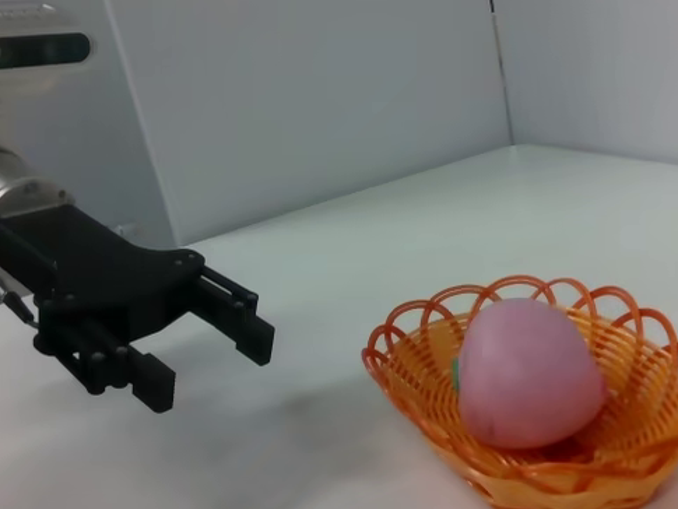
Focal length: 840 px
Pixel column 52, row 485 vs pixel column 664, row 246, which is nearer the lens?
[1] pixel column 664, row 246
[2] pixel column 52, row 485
2

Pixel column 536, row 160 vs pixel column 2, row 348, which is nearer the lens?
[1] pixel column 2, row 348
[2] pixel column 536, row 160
1

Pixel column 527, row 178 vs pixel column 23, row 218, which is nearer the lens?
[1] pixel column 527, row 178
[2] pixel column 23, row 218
2

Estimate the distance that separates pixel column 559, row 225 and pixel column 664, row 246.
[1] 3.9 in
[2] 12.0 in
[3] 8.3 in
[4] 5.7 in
1

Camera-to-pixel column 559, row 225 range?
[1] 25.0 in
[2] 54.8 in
1

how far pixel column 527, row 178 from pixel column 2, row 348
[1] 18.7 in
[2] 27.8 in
1

